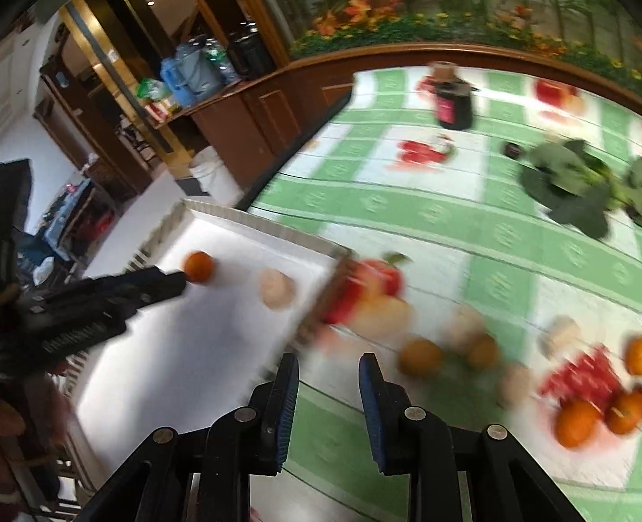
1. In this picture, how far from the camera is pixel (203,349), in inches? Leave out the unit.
8.4
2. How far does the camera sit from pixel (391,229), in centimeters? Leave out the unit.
23.6
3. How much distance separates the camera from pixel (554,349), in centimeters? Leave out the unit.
11.7
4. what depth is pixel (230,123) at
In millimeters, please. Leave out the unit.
1259
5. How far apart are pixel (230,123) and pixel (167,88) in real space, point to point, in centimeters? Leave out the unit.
55.4
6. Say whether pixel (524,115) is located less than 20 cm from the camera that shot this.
no
